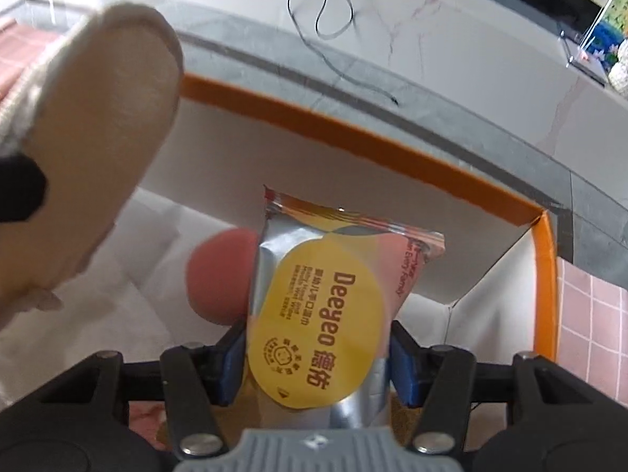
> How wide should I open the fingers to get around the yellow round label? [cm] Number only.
4
